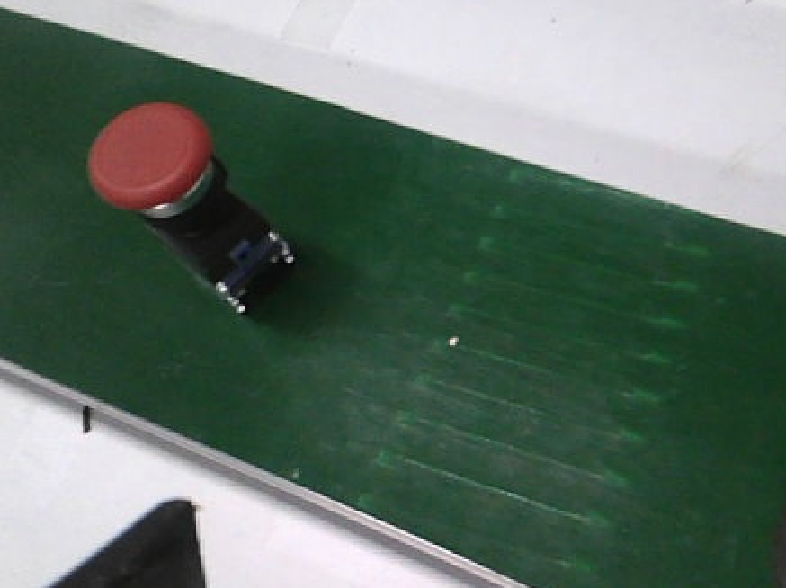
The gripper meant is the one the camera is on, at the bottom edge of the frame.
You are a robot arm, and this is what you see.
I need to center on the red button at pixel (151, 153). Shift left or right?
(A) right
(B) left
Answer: (B) left
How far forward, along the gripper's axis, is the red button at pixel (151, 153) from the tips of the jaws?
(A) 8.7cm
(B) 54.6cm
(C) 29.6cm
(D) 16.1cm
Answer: (D) 16.1cm
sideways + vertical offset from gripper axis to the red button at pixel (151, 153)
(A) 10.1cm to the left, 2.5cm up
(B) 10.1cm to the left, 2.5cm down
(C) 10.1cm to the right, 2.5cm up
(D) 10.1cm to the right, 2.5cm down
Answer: (A) 10.1cm to the left, 2.5cm up
